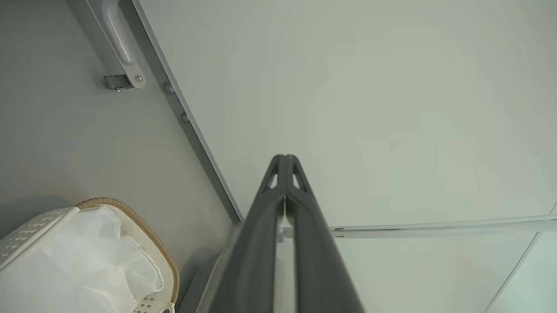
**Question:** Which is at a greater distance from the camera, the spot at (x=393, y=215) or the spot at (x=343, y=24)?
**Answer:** spot at (x=393, y=215)

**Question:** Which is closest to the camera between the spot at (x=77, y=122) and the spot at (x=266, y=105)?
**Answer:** spot at (x=77, y=122)

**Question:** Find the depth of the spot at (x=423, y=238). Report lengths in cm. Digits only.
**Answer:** 83.1

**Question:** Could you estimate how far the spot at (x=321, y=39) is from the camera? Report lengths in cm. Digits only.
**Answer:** 49.8

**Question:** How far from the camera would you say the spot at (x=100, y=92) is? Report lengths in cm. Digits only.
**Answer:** 47.6

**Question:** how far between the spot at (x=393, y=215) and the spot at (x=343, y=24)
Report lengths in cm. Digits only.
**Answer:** 67.9

